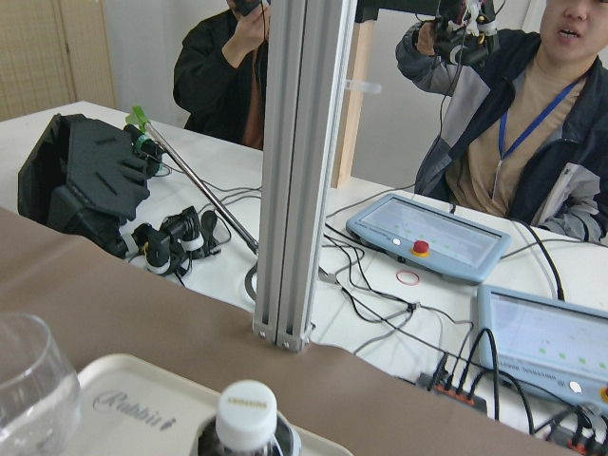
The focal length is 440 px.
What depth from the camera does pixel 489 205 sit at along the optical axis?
127.8 centimetres

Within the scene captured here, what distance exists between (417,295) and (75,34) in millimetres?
2081

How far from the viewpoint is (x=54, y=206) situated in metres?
0.73

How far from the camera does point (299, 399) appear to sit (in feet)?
1.55

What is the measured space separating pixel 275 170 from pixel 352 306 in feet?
1.34

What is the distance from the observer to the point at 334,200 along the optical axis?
107.8cm

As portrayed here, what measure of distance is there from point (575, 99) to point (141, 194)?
104.8 cm

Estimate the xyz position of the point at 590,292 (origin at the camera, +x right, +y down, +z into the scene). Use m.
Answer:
(0.553, 0.127, 0.849)

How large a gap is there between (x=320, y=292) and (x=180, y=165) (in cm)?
48.3

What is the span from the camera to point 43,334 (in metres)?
0.27

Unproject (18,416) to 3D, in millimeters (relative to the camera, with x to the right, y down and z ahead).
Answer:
(-162, 107, 246)

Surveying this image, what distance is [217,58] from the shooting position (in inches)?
49.32

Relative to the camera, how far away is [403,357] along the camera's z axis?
67.0cm

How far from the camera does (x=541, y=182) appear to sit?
116.8cm

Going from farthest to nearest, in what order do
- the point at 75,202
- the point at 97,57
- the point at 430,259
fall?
1. the point at 97,57
2. the point at 430,259
3. the point at 75,202

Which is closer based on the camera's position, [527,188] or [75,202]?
[75,202]

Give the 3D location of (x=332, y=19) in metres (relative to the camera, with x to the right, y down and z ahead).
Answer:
(0.021, -0.157, 0.332)

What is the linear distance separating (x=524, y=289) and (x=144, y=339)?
687 millimetres

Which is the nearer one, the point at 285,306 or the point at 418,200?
the point at 285,306

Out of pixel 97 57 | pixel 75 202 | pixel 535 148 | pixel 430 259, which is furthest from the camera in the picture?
pixel 97 57

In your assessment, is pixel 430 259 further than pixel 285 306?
Yes

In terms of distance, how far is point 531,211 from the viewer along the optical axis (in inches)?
47.68

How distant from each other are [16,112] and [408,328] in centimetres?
197.8
